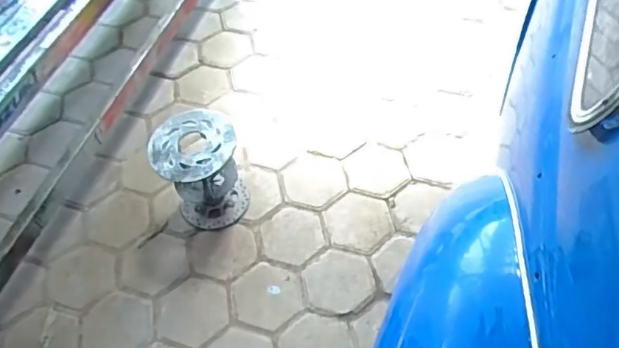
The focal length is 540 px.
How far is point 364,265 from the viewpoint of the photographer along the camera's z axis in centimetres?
152.4

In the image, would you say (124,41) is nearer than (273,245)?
No

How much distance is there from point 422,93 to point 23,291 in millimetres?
1401

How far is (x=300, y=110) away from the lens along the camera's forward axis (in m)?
1.814

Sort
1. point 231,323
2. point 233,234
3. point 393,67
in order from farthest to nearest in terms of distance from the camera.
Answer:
point 393,67
point 233,234
point 231,323

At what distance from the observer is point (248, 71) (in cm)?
193.0

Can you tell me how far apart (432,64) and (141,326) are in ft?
4.340

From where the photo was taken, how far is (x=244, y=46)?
202.6 cm

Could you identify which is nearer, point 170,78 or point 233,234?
point 233,234

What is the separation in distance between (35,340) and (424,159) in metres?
1.231

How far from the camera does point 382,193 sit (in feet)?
5.446

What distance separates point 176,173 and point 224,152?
0.442 ft

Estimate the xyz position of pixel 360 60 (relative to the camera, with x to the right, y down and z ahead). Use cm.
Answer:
(18.7, -41.3, 196.9)

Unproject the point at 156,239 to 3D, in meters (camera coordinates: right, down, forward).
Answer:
(-0.444, 0.192, 1.567)

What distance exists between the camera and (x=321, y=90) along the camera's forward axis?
1.884 meters

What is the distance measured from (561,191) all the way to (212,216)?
113.8 centimetres

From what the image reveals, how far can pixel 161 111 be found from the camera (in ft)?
6.072

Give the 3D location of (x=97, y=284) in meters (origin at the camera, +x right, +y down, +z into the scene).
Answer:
(-0.592, 0.308, 1.506)

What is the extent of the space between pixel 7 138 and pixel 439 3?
1.585 metres

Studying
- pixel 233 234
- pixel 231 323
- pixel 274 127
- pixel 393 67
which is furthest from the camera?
pixel 393 67

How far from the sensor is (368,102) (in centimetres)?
185.6

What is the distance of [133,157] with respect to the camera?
1745mm

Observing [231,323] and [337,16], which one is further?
[337,16]
